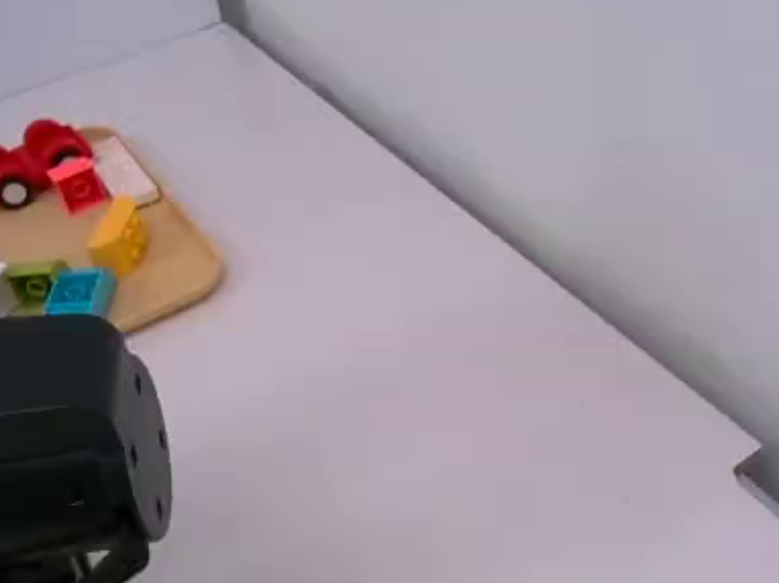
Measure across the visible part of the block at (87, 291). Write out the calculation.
True size: about 4.0 cm
Edge pixels: (52, 291), (113, 291)
Size in the image = 113 - 52 = 61 px
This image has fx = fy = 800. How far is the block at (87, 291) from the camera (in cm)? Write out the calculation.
Depth = focal length * true size / size in the image = 800 * 4.0 / 61 = 52.5 cm
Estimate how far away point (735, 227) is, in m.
0.43
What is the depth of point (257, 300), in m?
0.56
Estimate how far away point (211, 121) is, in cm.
72.0
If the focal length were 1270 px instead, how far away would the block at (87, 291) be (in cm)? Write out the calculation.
Depth = focal length * true size / size in the image = 1270 * 4.0 / 61 = 83.3 cm
